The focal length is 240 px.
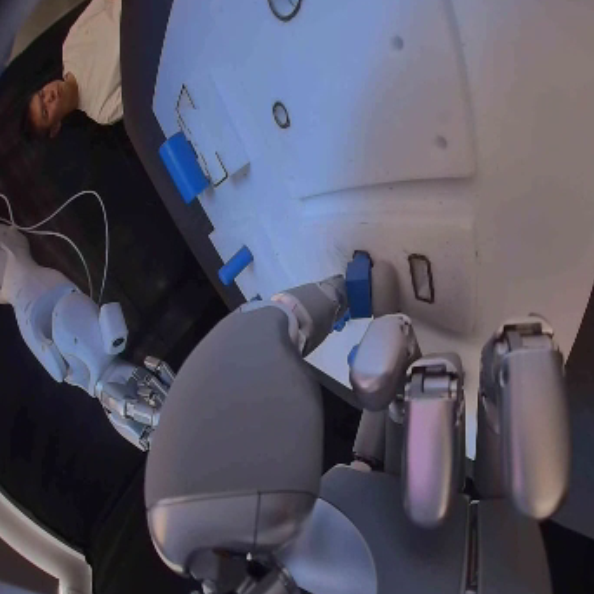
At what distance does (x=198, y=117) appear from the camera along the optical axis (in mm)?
157

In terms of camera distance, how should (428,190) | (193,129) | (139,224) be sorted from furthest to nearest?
(139,224) → (193,129) → (428,190)

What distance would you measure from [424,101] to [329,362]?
0.269 m

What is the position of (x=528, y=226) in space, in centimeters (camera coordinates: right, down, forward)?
(8.4, -2.5, 5.9)

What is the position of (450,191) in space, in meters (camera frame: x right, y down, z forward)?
(0.060, -0.037, 0.080)

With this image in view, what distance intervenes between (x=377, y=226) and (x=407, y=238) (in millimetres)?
16

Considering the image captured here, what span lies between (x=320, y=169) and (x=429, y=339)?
10.6 cm

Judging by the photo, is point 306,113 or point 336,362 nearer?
point 306,113

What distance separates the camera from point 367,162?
97 mm

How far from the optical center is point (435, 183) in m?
0.084

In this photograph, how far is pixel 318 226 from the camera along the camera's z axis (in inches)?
5.87

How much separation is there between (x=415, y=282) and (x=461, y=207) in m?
0.041

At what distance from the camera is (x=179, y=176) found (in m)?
0.231

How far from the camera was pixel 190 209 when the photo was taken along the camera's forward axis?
39.6cm

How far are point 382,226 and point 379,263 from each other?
2.0 centimetres

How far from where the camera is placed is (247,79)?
12.4 centimetres

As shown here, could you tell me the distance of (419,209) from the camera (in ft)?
0.310

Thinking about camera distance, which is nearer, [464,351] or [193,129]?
[464,351]

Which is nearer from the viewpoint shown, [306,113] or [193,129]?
[306,113]

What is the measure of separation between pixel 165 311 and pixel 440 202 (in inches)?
41.63

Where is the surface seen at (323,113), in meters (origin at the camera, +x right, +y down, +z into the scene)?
(0.010, -0.068, 0.099)

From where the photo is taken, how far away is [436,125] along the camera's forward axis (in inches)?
2.61

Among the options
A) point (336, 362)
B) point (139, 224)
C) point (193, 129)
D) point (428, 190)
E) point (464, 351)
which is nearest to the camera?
point (428, 190)
